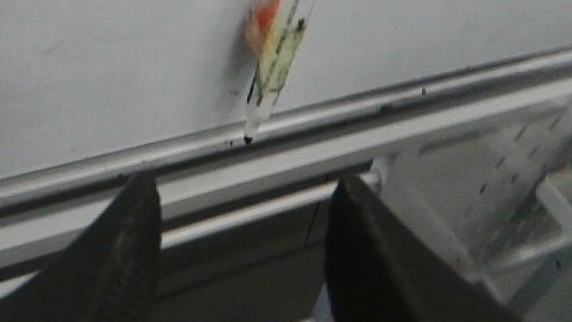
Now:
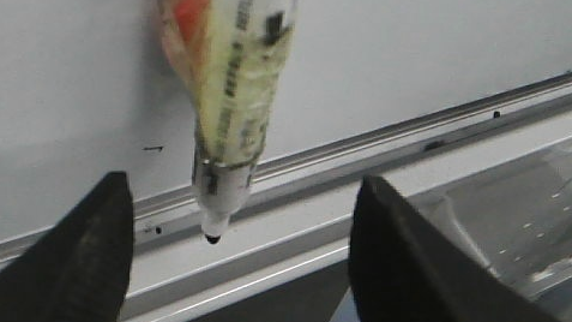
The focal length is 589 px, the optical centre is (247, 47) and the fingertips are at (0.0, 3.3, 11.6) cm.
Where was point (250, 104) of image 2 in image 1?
[284, 58]
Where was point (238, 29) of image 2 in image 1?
[287, 23]
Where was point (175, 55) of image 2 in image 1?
[254, 37]
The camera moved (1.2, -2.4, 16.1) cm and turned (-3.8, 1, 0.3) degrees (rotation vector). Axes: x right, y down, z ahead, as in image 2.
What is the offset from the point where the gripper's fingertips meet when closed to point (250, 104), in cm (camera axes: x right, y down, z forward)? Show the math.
Match in image 1: (284, 58)
Lens distortion: small
Corrected for the turn = (284, 58) rotated by (3.8, -1, -0.3) degrees = (274, 19)
Parallax in y = 19 − 104 = -85 px
Pixels from centre = 19 − 47 = -28 px
Depth = (focal length × move down − pixels from centre × move ahead) ÷ parallax = (589 × (-2.4) − (-28) × 16.1) ÷ (-85) = (-1413.6 − (-450.8)) ÷ (-85) = -962.8 ÷ (-85) = 11.3 cm
Right of the camera = (x − centre x) × depth ÷ focal length = (250 − 247) × 11.3 ÷ 589 = 0.1 cm
Down from the camera = (y − centre y) × depth ÷ focal length = (104 − 47) × 11.3 ÷ 589 = 1.1 cm
From the fingertips = (right, down, depth) − fingertips = (0.1, 1.1, 11.3) − (0.0, 3.3, 11.6) = (0.1, -2.2, -0.3) cm
Would the fingertips close on that exact spot? no
